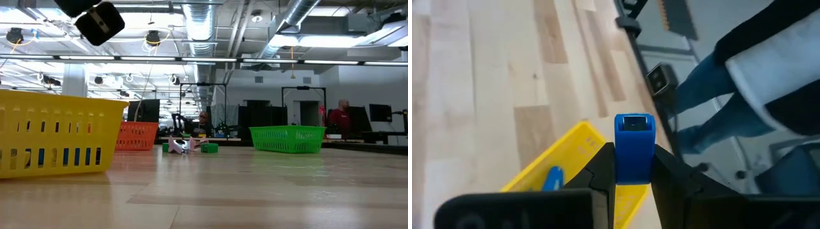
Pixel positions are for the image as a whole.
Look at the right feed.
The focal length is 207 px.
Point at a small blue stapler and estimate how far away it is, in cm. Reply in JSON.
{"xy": [634, 147], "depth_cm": 9.0}
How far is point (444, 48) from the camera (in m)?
0.27
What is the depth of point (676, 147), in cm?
36.1
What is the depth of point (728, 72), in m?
0.70
